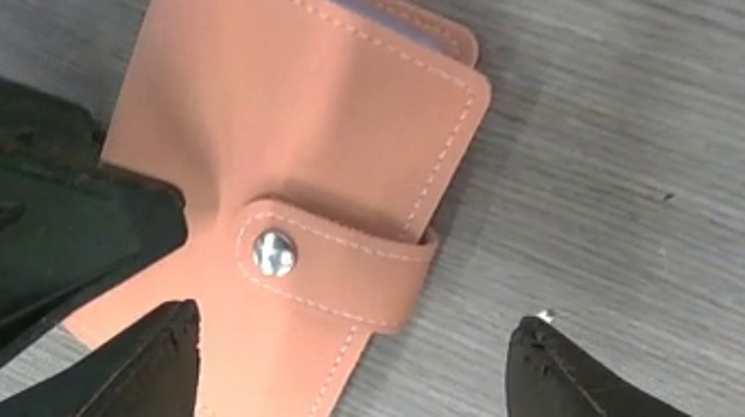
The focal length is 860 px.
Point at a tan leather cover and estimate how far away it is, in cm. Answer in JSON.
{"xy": [309, 108], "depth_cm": 17.3}
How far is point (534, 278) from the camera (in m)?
0.19
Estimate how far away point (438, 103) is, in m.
0.17
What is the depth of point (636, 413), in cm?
9.7
